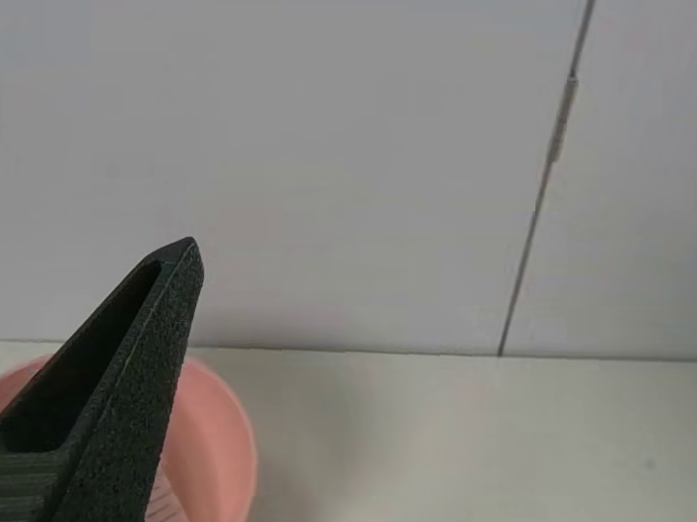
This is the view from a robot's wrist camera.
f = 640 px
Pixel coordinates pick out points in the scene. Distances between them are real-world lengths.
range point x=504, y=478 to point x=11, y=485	33.0 cm
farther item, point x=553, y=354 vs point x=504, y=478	point x=553, y=354
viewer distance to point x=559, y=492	35.1 cm
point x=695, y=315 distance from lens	40.2 cm
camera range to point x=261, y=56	29.6 cm
